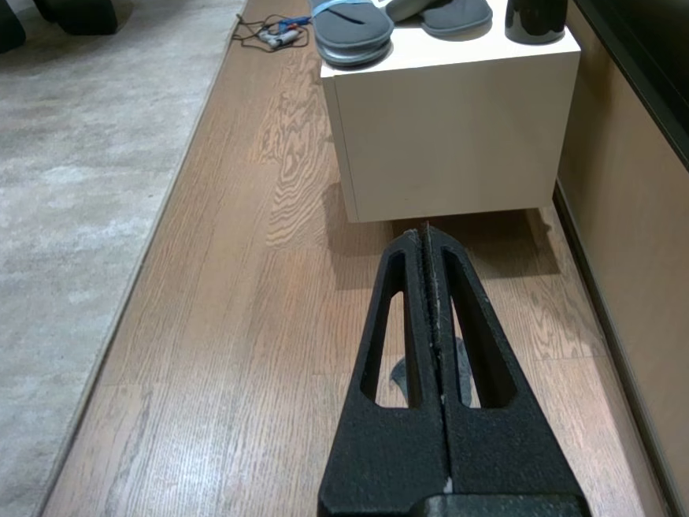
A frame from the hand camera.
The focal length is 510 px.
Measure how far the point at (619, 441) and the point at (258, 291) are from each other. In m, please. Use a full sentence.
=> A string stretched from the point at (619, 441) to the point at (258, 291) would measure 0.68 m.
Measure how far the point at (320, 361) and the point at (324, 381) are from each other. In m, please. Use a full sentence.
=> A string stretched from the point at (320, 361) to the point at (324, 381) would measure 0.04 m.
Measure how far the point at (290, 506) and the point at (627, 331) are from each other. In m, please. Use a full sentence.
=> A string stretched from the point at (290, 506) to the point at (627, 331) would measure 0.56 m.
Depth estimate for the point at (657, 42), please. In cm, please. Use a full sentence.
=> The estimated depth of the point at (657, 42) from the camera is 64 cm.
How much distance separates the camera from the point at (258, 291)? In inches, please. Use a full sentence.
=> The camera is separated from the point at (258, 291) by 40 in.
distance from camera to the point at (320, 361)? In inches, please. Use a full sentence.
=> In this image, the depth of the point at (320, 361) is roughly 34 in.
